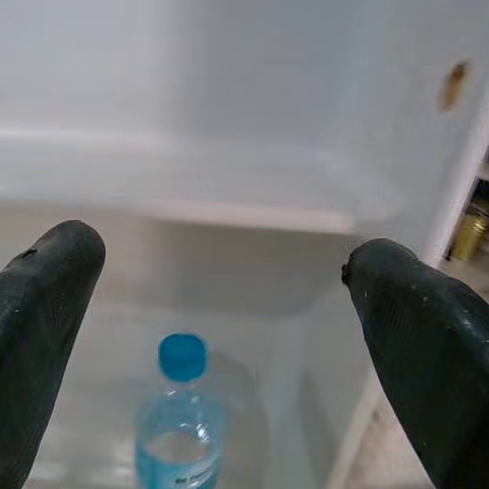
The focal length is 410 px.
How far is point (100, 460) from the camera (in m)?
0.31
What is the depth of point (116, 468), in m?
0.31
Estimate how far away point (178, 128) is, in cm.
20.8
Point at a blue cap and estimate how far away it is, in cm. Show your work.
Position in the image: (182, 351)
Edges: (182, 334), (182, 381)
Size in the image = 381 − 334 = 47 px
Actual size ≈ 2.5 cm
Depth = focal length × actual size ÷ size in the image = 410 × 2.5 ÷ 47 = 21.8 cm
